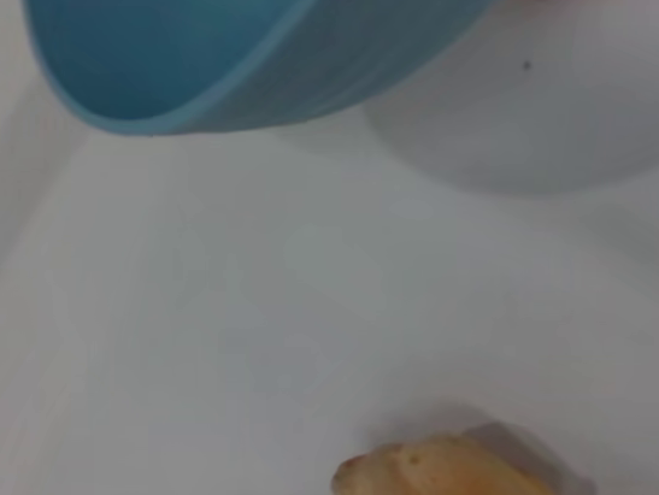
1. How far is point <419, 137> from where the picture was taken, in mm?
247
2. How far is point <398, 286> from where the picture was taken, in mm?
237
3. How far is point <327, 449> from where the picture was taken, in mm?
235
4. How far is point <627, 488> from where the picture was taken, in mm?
190
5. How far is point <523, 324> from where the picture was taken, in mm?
215
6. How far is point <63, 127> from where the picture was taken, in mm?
336
